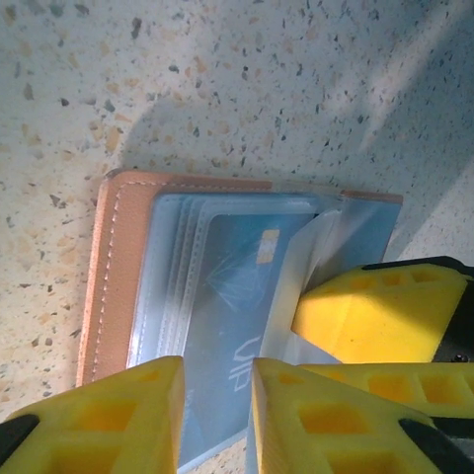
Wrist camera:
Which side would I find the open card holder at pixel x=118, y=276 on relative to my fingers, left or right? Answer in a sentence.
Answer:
In this image, the open card holder at pixel x=118, y=276 sits on the gripper's left.
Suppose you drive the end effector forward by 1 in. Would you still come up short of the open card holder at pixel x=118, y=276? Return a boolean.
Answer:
False
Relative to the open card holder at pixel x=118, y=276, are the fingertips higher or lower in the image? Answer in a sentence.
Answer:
In the image, the fingertips appear lower than the open card holder at pixel x=118, y=276.
